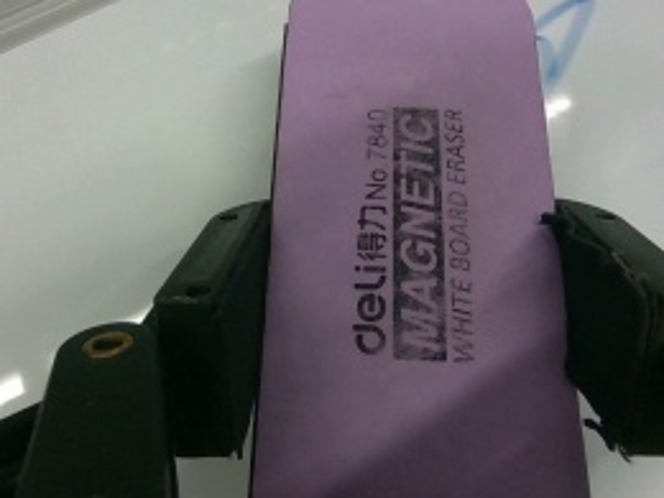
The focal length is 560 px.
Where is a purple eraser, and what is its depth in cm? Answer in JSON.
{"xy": [420, 437], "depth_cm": 7.8}
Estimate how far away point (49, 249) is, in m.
0.13
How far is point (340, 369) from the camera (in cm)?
8.0
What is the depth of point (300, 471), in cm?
7.6
